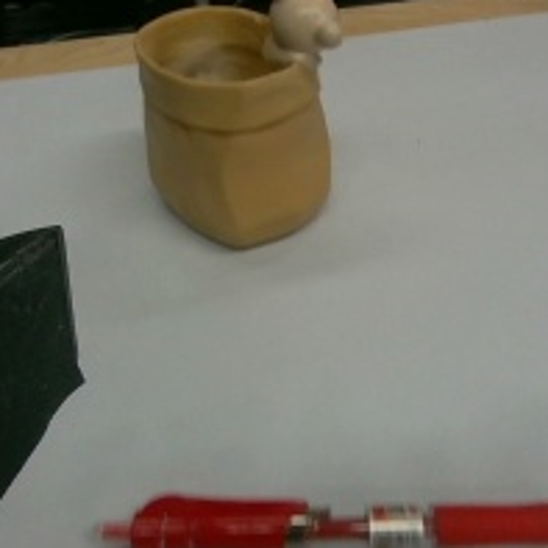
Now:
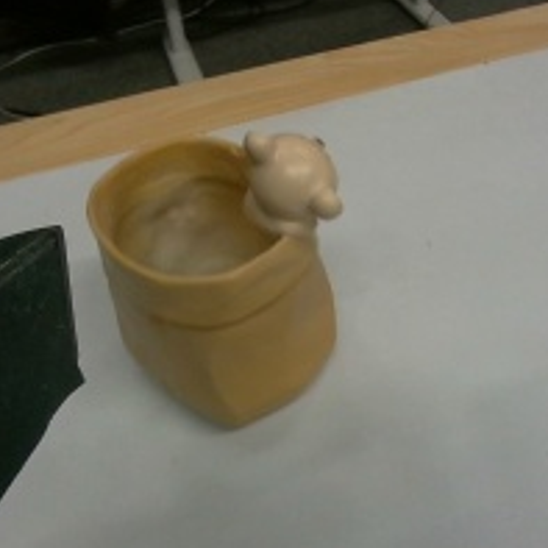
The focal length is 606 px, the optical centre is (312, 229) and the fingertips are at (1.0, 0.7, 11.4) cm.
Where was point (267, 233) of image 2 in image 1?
[279, 64]
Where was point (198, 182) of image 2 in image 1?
[225, 49]
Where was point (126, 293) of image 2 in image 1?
[158, 104]
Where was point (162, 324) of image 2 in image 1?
[187, 130]
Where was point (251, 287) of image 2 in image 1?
[263, 99]
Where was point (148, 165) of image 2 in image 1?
[184, 26]
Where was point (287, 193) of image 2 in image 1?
[299, 23]
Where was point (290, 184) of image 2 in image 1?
[302, 17]
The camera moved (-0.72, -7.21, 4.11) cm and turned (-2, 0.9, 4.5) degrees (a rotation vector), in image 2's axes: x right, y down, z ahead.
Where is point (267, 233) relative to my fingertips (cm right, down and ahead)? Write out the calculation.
Match in image 1: (279, 64)
Lens distortion: small
With the camera's turn undone = (279, 64) rotated by (2, -0.9, -4.5) degrees = (255, 44)
Shift in y = 44 − 233 = -189 px
Pixels from centre = 44 − 229 = -185 px
Depth = (focal length × move down − pixels from centre × move ahead) / shift = (606 × (-7.21) − (-185) × 4.11) / (-189) = (-4369.26 − (-760.35)) / (-189) = -3608.91 / (-189) = 19.1 cm
Right of the camera = (x − centre x) × depth / focal length = (267 − 312) × 19.1 / 606 = -1.4 cm
Down from the camera = (y − centre y) × depth / focal length = (233 − 229) × 19.1 / 606 = 0.1 cm
From the fingertips = (right, down, depth) − fingertips = (-1.4, 0.1, 19.1) − (1.0, 0.7, 11.4) = (-2.4, -0.6, 7.7) cm
Between the fingers? no
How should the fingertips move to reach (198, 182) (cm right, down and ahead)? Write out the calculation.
Match in image 1: (225, 49)
Lens distortion: small
With the camera's turn undone = (225, 49) rotated by (2, -0.9, -4.5) degrees = (199, 33)
Shift in y = 33 − 182 = -149 px
Pixels from centre = 33 − 229 = -196 px
Depth = (focal length × move down − pixels from centre × move ahead) / shift = (606 × (-7.21) − (-196) × 4.11) / (-149) = (-4369.26 − (-805.56)) / (-149) = -3563.7 / (-149) = 23.9 cm
Right of the camera = (x − centre x) × depth / focal length = (198 − 312) × 23.9 / 606 = -4.5 cm
Down from the camera = (y − centre y) × depth / focal length = (182 − 229) × 23.9 / 606 = -1.9 cm
From the fingertips = (right, down, depth) − fingertips = (-4.5, -1.9, 23.9) − (1.0, 0.7, 11.4) = (-5.5, -2.6, 12.5) cm
Between the fingers? no
